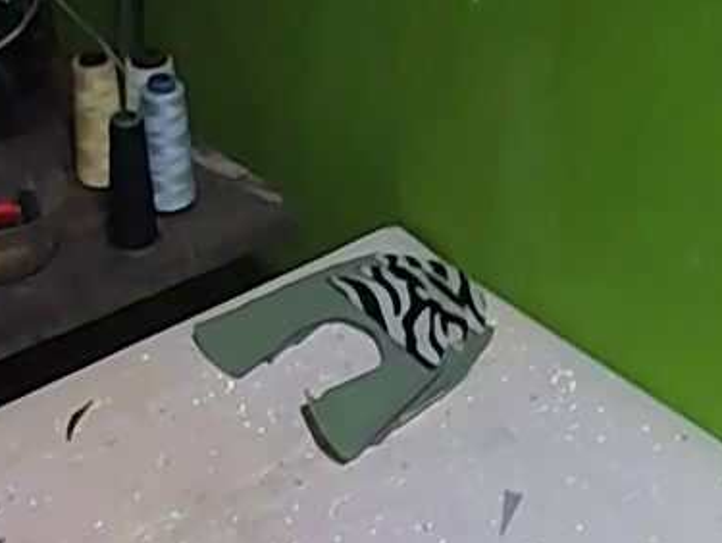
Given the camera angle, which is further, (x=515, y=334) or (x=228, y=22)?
(x=228, y=22)

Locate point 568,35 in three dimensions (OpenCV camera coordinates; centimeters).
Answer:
(13.1, -14.9, 70.5)

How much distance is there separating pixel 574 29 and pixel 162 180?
346mm

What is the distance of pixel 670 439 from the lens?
69.7 centimetres

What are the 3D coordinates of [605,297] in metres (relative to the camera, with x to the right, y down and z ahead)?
(0.164, 0.018, 0.740)

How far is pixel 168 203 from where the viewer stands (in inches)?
34.68

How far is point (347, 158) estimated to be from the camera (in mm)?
901

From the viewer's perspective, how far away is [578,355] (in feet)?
2.493

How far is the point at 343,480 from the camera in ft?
2.167

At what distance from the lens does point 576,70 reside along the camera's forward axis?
71.1 cm

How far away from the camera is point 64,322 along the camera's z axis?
0.792 m

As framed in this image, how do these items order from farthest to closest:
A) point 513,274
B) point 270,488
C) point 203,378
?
point 513,274, point 203,378, point 270,488

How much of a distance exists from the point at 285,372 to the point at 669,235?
26.1 cm

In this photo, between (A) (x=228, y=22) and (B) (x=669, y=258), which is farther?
(A) (x=228, y=22)

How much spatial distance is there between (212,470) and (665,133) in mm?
345

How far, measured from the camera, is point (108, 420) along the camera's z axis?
0.676 meters

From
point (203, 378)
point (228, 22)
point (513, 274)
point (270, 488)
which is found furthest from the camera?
point (228, 22)

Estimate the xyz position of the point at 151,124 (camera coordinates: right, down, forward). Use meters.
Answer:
(-0.164, -0.115, 0.836)

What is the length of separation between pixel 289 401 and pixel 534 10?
300mm

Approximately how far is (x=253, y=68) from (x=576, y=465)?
49.3 cm

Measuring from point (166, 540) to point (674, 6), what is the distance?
1.397 ft

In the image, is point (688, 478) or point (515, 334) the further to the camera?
point (515, 334)

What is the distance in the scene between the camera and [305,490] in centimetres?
65.3
